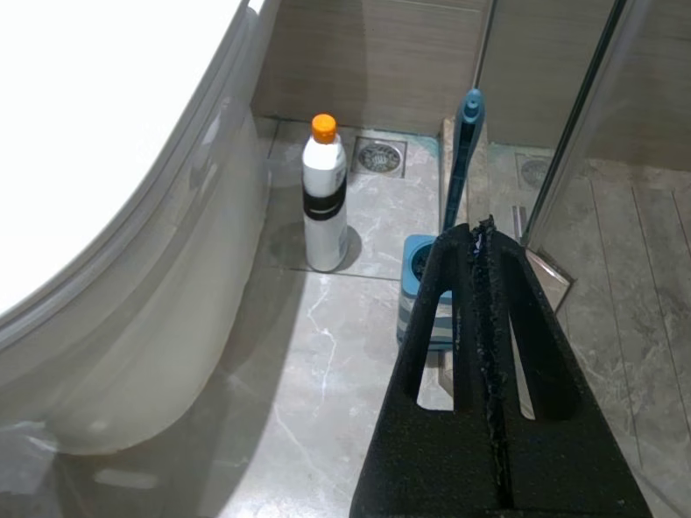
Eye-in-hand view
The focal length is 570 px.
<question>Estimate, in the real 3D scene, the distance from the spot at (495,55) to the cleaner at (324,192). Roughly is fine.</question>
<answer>The distance of the spot at (495,55) from the cleaner at (324,192) is about 395 mm.</answer>
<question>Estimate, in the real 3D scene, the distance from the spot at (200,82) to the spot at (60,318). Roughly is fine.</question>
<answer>The distance of the spot at (200,82) from the spot at (60,318) is about 232 mm.</answer>
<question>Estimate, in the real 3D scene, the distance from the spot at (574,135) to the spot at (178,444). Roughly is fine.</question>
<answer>The distance of the spot at (574,135) from the spot at (178,444) is about 618 mm.</answer>
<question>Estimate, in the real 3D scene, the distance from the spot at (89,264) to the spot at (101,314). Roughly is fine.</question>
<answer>The distance of the spot at (89,264) from the spot at (101,314) is about 54 mm.</answer>
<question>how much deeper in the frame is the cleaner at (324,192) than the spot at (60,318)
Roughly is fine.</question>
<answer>Subtracting the depth of the spot at (60,318) from that of the cleaner at (324,192) gives 360 mm.</answer>
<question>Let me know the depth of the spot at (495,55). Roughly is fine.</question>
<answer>In this image, the depth of the spot at (495,55) is roughly 923 mm.</answer>
